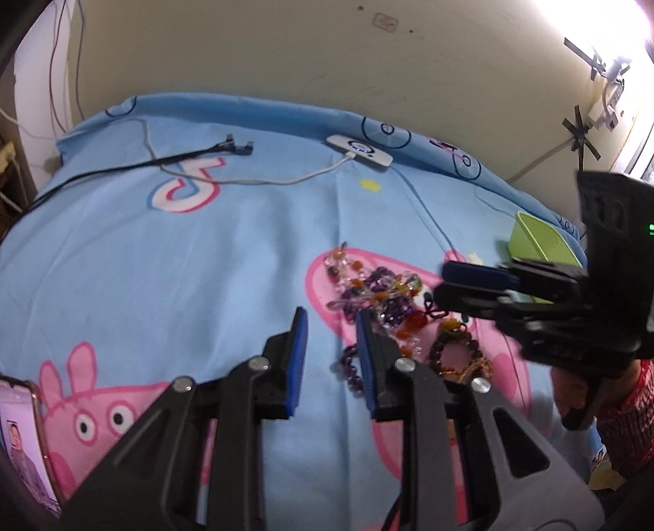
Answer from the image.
is the point at <308, 67> more distant from the lens than the point at <144, 365>
yes
Can you measure the point at <144, 365> to the point at <247, 388>?
approx 98 millimetres
Compute the depth difference, the point at <402, 242> minus the point at <247, 388>.
I'd say 172 millimetres.
What's the difference between how far the point at <526, 167> is and how far the point at <231, 313> is from the camera?
Something like 239 millimetres.
distance from camera to the point at <274, 384>?
It's roughly 74 millimetres from the lens.
Can you measure the point at <231, 313> to the point at <402, 242>?
Looks like 168 millimetres.
